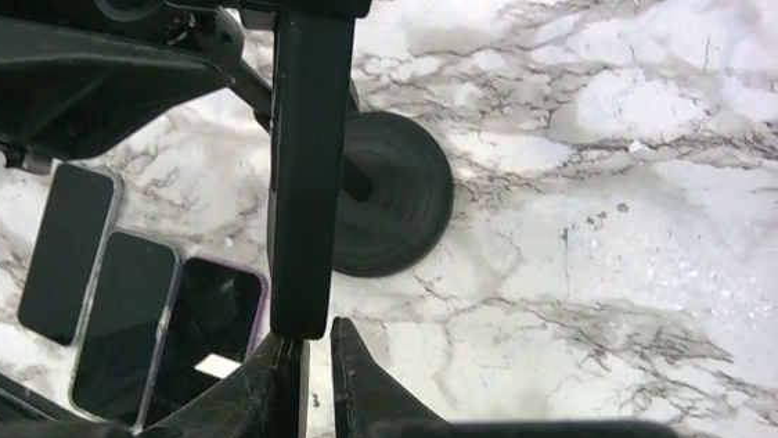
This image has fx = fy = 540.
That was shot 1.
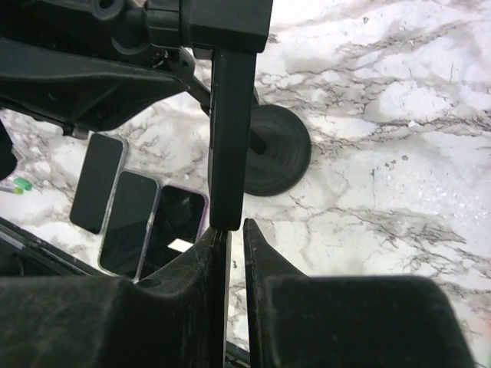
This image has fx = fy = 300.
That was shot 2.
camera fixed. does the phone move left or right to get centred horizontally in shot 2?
right

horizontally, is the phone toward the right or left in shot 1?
left

